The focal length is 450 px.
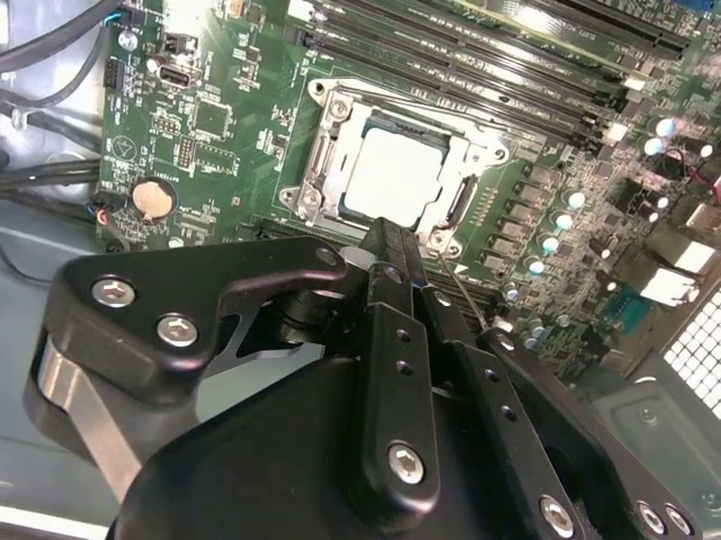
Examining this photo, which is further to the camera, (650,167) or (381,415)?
(650,167)

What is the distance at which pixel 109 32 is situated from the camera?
20.1cm

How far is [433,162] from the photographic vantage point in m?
0.218

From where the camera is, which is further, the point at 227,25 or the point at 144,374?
the point at 227,25

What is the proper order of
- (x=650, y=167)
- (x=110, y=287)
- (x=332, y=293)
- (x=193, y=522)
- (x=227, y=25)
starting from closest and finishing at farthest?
(x=193, y=522)
(x=110, y=287)
(x=332, y=293)
(x=227, y=25)
(x=650, y=167)

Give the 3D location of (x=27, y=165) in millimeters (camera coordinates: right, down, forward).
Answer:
(-184, -57, 245)

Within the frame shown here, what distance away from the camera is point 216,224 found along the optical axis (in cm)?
24.4

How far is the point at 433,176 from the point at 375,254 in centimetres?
9.6

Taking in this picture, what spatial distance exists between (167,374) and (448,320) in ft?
0.236

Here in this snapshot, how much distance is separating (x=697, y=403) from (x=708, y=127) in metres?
0.134

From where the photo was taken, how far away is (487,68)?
20.3 cm

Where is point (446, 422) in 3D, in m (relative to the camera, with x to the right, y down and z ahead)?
(0.017, 0.029, 0.084)

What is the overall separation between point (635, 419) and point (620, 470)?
160mm

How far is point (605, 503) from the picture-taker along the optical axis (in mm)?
82

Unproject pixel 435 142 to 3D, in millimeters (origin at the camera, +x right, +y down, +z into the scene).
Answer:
(38, -62, 219)

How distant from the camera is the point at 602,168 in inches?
8.89

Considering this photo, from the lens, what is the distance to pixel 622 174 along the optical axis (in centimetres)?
22.8

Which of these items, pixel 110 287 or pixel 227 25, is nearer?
pixel 110 287

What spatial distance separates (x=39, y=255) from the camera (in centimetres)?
23.1

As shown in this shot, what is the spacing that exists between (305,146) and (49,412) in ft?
0.567

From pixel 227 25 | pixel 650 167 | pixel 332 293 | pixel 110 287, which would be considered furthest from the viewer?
pixel 650 167

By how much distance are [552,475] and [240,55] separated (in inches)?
8.11

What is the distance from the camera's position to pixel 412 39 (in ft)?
0.649
